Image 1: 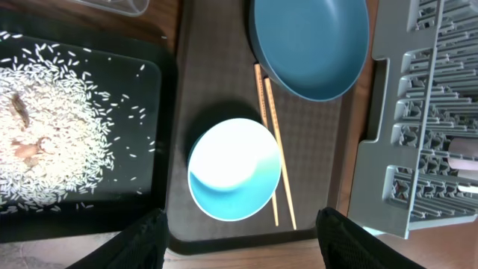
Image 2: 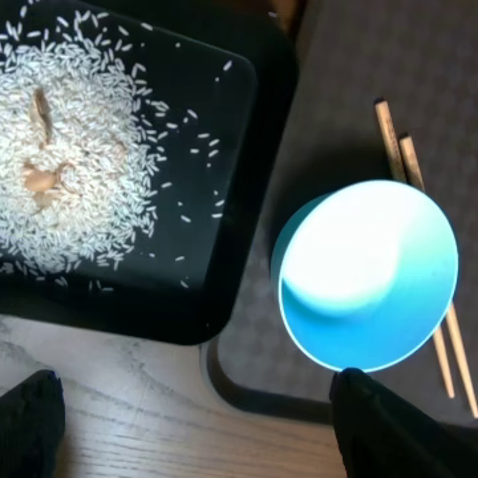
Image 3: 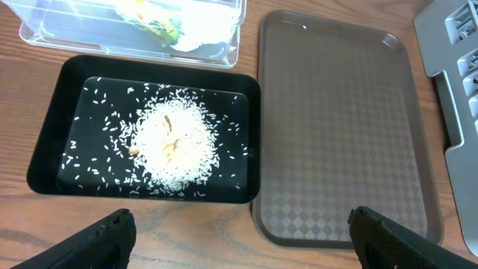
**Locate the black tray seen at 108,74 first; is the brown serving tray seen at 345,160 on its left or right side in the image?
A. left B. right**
B

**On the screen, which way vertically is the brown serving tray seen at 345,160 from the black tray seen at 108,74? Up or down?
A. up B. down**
B

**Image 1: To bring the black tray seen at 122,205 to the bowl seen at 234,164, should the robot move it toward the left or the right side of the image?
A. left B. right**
B

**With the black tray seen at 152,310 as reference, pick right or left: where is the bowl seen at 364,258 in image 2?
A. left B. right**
B

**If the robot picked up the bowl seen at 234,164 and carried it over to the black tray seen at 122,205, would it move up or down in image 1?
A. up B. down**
B

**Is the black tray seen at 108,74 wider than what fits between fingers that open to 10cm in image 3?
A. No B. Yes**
B

